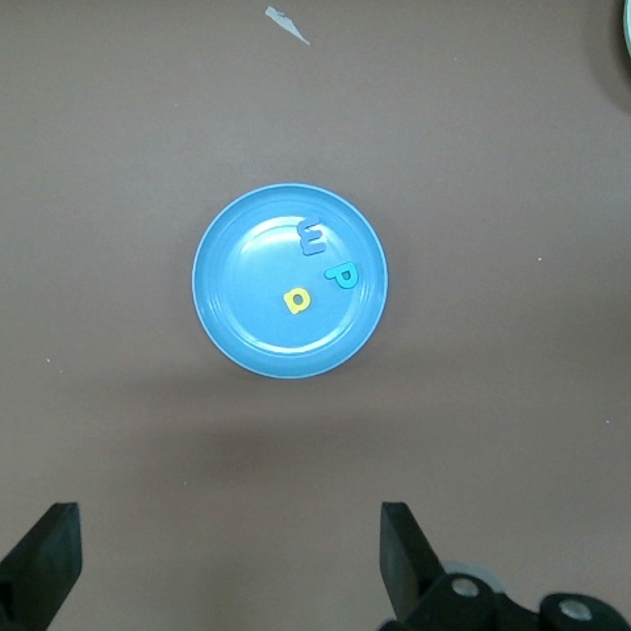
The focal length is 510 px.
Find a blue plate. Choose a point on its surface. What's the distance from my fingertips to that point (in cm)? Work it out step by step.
Where the fingertips would meet: at (232, 513), depth ≈ 16.4 cm
Blue plate: at (291, 276), depth ≈ 53.3 cm
Forward = object depth − fingertip depth = 53.3 − 16.4 = 36.9 cm
Right of the fingertips ≈ 3.8 cm
Down from the fingertips ≈ -10.9 cm
Distance = √(forward² + right² + down²) = √(36.9² + 3.8² + (-10.9)²) = 38.7 cm
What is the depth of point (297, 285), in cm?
53.4
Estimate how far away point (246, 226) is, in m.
0.525
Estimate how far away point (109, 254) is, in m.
0.538
